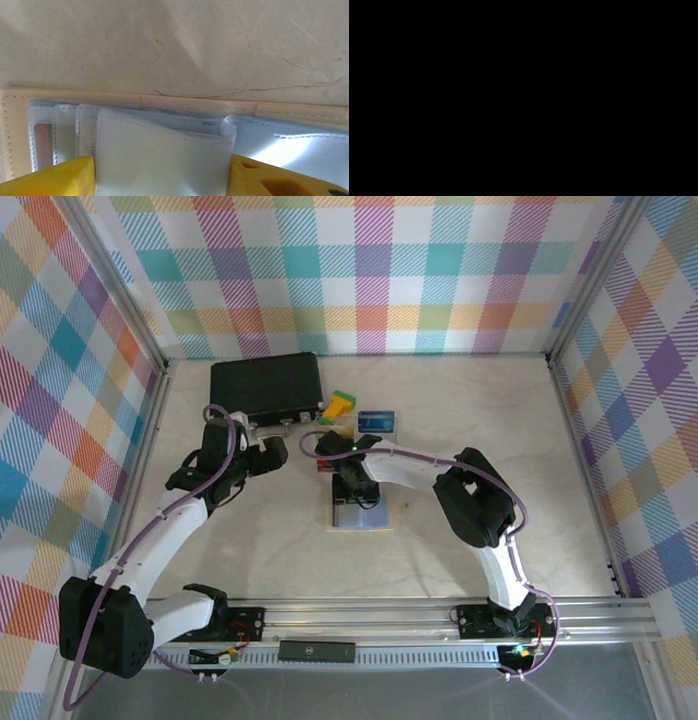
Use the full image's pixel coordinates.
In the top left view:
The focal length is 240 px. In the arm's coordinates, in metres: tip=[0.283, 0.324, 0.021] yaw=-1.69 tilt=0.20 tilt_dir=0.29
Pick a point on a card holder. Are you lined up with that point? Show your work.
Card holder: pixel (161, 139)
Going straight down, the gripper lands at: (156, 168)
Offset right in the picture ≈ 0.003 m
Offset up in the picture ≈ 0.018 m
Picture right, in the arm's axes = (cos(yaw), sin(yaw)) = (cos(-1.69), sin(-1.69)) = (-0.119, -0.993)
Picture up, in the arm's axes = (-sin(yaw), cos(yaw)) = (0.993, -0.119)
Move = offset right × picture right + offset up × picture up = 0.003 × (-0.119, -0.993) + 0.018 × (0.993, -0.119) = (0.018, -0.005) m
Goal = tip + move = (0.283, 0.324) + (0.018, -0.005) = (0.301, 0.319) m
Distance to move = √(0.018² + (-0.005)²) = 0.019 m
Lined up (within 0.02 m)? 0.019 < 0.02, so yes
